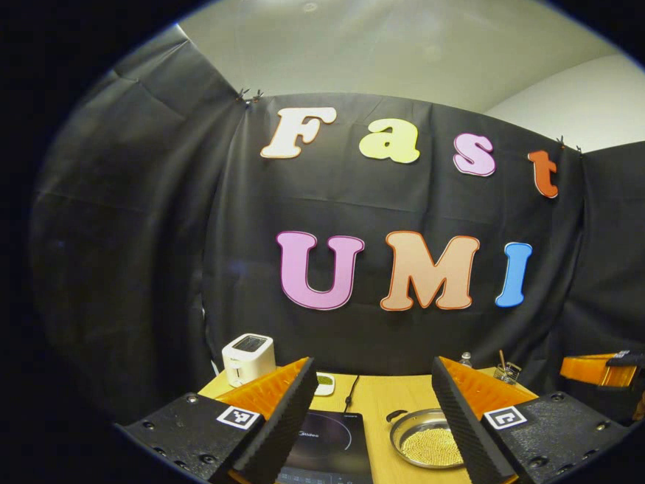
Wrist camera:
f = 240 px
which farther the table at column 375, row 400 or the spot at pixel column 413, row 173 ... the spot at pixel column 413, row 173
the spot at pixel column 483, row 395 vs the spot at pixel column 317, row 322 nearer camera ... the spot at pixel column 483, row 395
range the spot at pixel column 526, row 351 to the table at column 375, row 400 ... 0.72m
